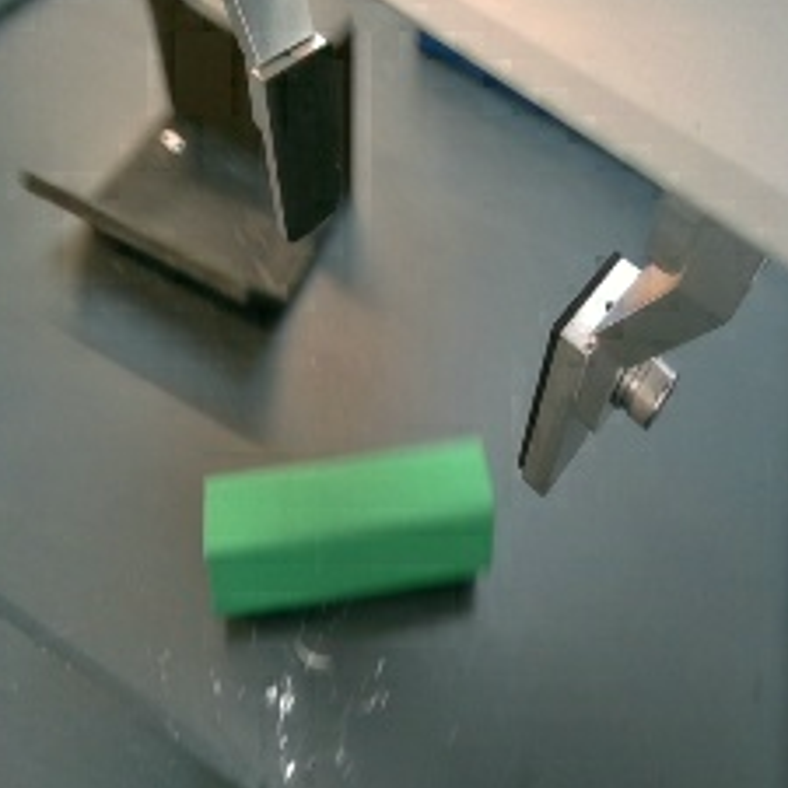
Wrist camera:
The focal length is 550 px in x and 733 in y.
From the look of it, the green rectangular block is 7 inches from the camera.
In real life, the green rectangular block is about 4 inches long.
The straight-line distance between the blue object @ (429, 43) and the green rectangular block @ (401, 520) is 11 inches.
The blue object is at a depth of 15 inches.
